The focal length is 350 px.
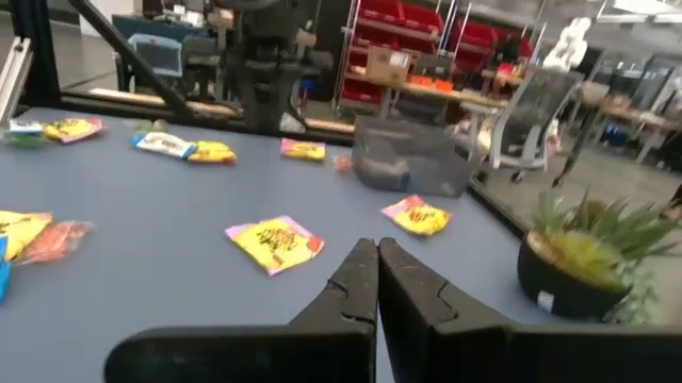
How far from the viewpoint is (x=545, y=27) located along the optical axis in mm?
4481

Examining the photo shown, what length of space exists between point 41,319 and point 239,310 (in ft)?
0.41

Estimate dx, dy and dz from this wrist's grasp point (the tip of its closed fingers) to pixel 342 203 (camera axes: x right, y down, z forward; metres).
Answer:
(-0.011, -0.005, 0.360)

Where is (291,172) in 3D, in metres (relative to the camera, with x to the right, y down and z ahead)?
(-0.079, -0.032, 0.529)

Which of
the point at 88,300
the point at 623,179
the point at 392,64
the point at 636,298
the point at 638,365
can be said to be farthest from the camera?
the point at 623,179

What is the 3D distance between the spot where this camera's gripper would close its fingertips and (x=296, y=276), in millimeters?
222

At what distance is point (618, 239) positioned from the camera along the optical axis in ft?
1.06

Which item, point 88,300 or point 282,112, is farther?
point 282,112

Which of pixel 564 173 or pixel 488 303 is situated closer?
pixel 488 303

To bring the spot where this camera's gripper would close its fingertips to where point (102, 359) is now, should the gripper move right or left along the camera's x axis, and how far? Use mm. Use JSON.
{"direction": "left", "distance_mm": 158}

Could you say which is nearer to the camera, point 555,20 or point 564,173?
point 564,173

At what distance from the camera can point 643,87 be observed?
4.62 meters

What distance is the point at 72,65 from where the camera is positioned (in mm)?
3397

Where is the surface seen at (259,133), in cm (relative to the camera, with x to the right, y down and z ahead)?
(-16.0, -11.6, 66.3)

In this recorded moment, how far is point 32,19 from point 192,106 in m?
0.25

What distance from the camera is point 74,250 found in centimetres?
28.8

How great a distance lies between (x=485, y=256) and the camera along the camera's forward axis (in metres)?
0.42

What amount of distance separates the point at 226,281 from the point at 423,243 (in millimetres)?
234

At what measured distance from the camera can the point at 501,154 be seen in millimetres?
2233

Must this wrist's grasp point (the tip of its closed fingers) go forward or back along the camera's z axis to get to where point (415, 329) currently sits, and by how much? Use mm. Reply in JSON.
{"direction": "back", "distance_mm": 44}

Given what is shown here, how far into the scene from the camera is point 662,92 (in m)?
4.60

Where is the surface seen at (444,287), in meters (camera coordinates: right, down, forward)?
(0.022, 0.020, 0.073)

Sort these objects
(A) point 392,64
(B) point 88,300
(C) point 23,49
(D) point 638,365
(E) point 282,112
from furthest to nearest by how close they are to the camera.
(A) point 392,64, (C) point 23,49, (E) point 282,112, (B) point 88,300, (D) point 638,365

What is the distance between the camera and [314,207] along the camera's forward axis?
444 millimetres

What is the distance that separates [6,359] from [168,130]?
0.45 meters

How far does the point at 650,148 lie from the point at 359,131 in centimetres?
648.5

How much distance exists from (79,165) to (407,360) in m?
0.49
